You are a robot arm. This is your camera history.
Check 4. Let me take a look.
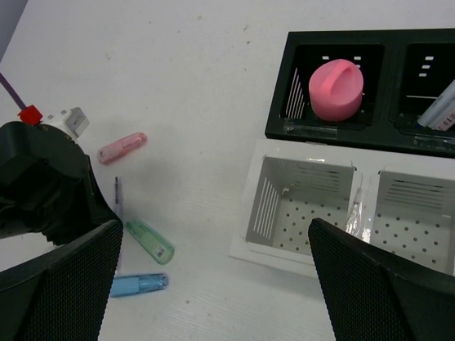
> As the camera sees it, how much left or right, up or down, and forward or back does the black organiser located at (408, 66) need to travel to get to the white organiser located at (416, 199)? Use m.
0.005 right, 0.118 down, 0.002 back
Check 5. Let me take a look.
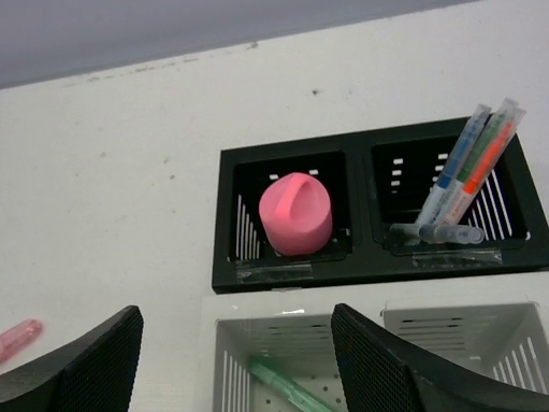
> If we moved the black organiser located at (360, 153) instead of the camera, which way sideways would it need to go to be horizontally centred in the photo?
left
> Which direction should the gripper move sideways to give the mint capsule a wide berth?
left
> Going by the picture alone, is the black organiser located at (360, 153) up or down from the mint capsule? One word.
up
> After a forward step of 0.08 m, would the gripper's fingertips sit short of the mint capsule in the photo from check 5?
No.
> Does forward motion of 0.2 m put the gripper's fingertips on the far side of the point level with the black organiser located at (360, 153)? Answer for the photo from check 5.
Yes.
